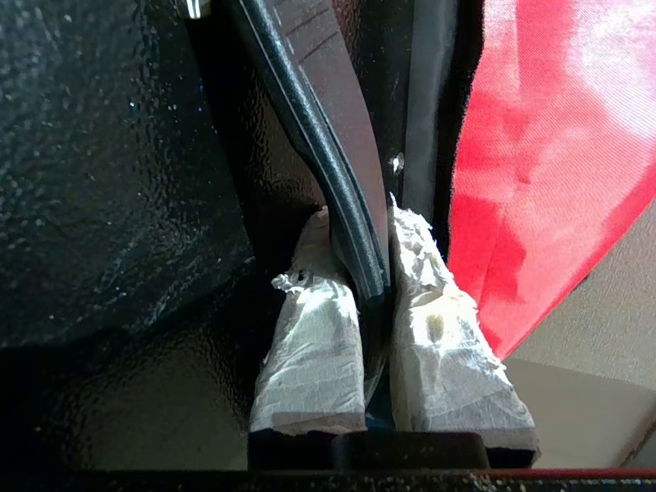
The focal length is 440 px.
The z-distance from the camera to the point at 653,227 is 30.0 cm.
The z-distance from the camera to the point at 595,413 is 39.9 cm.
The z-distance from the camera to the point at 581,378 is 38.7 cm.
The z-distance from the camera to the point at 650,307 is 32.8 cm.
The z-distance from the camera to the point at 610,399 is 38.5 cm.
